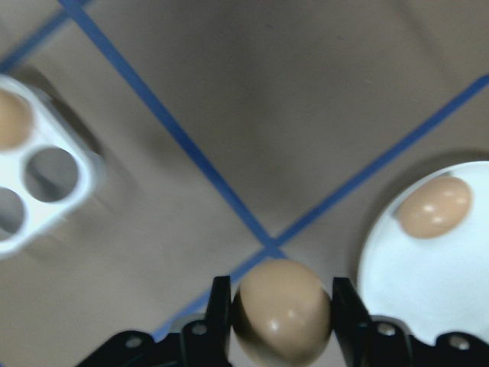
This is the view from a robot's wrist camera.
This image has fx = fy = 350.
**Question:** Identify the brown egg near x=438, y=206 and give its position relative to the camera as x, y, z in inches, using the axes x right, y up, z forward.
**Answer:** (5.7, -0.7, 10.5)

